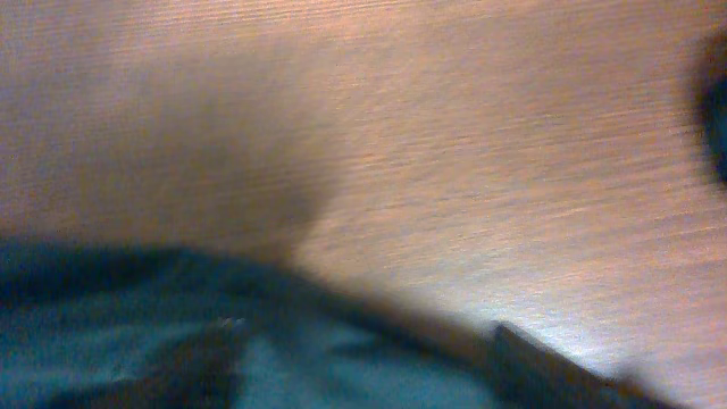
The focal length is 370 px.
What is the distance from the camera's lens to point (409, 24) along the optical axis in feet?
0.609

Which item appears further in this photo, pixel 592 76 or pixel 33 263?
pixel 592 76

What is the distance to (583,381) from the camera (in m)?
0.062

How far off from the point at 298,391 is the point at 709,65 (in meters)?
0.267

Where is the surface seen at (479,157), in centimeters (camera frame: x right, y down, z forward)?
(5.8, -2.2, 17.9)

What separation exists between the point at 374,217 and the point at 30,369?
0.157 m

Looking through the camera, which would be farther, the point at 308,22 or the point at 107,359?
the point at 308,22

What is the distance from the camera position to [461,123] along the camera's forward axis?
0.181m

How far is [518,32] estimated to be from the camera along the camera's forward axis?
19.0 cm

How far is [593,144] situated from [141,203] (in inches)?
8.63

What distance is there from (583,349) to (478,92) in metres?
0.133

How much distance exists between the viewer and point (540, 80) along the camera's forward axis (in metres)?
0.188

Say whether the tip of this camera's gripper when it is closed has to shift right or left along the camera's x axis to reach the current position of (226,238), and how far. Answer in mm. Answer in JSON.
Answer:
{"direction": "left", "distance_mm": 60}

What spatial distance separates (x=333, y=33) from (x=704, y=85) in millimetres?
198

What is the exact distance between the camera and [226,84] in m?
0.174

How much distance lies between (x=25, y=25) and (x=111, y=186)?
8.7 centimetres

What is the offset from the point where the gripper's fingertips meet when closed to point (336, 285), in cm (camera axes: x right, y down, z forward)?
(-1.0, 0.2, 7.2)

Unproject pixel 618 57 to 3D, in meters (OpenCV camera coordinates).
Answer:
(0.137, -0.077, 0.193)

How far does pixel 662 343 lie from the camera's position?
0.176 meters

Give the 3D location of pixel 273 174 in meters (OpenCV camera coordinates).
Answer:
(-0.040, -0.013, 0.171)

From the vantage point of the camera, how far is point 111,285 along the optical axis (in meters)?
0.157

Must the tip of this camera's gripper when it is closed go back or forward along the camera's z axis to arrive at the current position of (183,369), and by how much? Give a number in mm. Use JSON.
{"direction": "back", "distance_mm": 22}

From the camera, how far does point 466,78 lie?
0.605 ft

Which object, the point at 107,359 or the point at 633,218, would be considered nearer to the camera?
the point at 107,359

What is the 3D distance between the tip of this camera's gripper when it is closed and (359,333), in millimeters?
72
